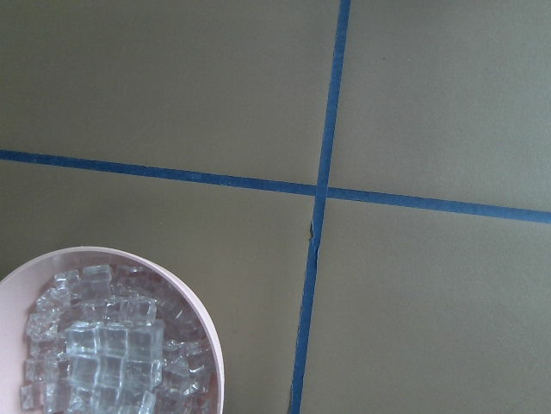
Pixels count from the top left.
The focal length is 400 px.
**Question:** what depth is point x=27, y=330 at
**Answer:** It's about 13.3 inches away.

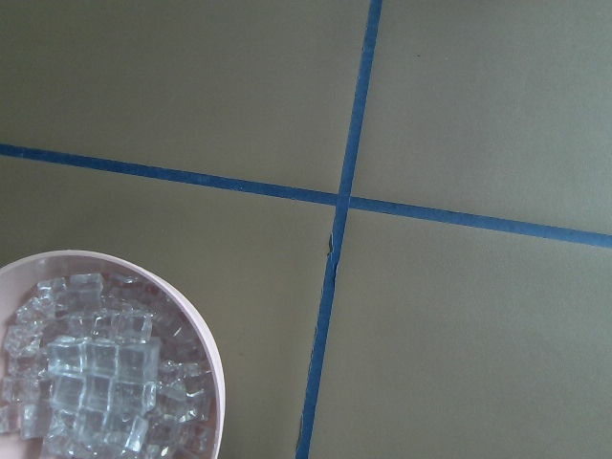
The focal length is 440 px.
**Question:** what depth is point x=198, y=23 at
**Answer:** It's about 15.4 inches away.

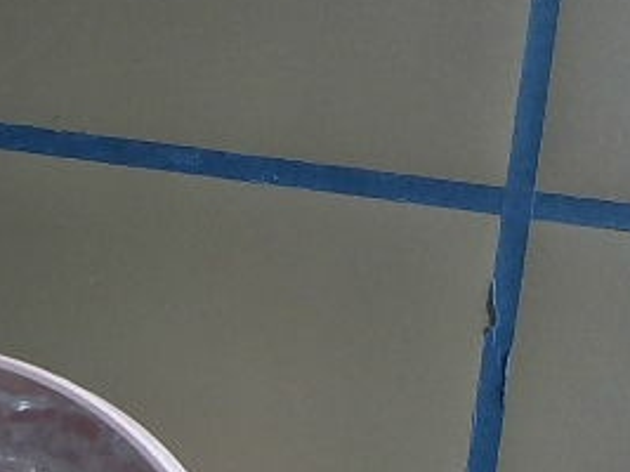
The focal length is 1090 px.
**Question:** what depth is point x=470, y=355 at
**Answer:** It's about 15.1 inches away.

